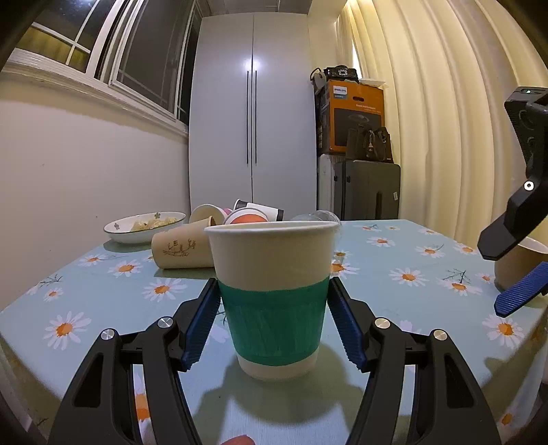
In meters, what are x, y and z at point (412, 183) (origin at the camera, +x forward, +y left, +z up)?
(1.073, -0.832, 0.280)

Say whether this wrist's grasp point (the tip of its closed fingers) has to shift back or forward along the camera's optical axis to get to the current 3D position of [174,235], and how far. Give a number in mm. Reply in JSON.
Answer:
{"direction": "forward", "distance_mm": 122}

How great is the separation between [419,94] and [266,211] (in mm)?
1232

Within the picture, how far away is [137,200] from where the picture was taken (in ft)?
2.959

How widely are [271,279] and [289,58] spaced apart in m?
1.939

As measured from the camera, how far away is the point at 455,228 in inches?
30.26

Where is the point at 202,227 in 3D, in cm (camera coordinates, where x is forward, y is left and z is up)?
(25.4, 9.1, 0.2)

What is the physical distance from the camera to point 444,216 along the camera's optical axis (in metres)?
0.849

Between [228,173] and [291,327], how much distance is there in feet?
5.282

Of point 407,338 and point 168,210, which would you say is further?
point 168,210

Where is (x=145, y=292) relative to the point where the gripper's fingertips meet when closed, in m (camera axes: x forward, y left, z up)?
(0.076, 0.153, -0.040)

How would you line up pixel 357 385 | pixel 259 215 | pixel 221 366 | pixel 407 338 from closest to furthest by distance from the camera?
pixel 407 338 < pixel 357 385 < pixel 221 366 < pixel 259 215

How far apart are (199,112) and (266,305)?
69.75 inches

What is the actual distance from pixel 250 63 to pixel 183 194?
1.232 m

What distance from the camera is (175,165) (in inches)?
53.64

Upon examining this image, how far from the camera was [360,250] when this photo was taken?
34.1 centimetres

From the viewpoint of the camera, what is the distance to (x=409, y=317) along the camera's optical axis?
0.159m

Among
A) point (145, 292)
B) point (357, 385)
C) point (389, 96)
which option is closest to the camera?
point (357, 385)

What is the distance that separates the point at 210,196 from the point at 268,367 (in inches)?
64.47

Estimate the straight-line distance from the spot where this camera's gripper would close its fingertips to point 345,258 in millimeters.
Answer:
210

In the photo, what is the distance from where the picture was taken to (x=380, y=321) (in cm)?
7.5

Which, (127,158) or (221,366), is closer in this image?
(221,366)

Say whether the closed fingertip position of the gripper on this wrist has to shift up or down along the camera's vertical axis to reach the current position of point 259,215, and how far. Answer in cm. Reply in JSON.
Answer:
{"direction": "up", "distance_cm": 5.5}

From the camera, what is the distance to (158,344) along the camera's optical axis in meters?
0.061

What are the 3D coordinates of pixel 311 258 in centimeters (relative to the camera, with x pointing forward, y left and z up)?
(9.2, -1.6, -1.3)

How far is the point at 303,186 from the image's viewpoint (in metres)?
1.647

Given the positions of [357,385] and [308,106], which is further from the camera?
[308,106]
